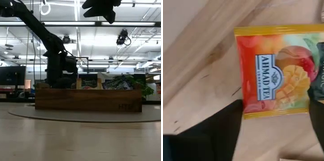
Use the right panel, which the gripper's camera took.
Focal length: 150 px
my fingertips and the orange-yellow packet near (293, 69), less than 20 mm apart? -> No
